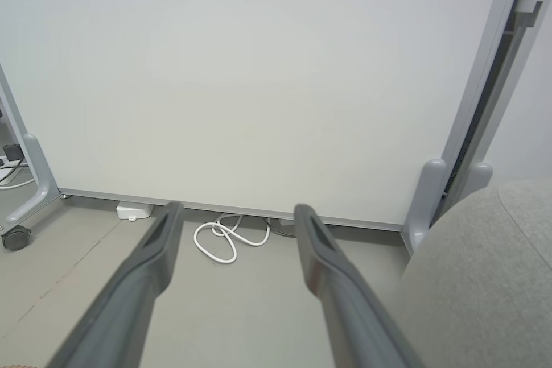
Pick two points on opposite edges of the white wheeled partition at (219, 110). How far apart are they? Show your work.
Actual size ≈ 95.0 cm
Edges: (20, 110), (456, 110)
Size in pixels = 456 − 20 = 436 px
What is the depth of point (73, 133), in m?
0.684
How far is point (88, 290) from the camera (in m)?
0.590
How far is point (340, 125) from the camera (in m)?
0.527
